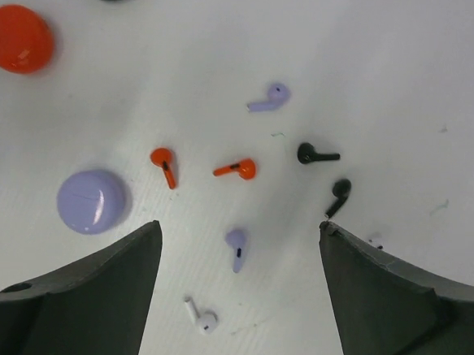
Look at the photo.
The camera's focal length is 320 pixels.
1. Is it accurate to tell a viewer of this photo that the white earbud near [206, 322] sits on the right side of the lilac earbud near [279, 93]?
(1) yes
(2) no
2
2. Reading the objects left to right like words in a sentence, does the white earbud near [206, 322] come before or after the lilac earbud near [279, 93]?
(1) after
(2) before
2
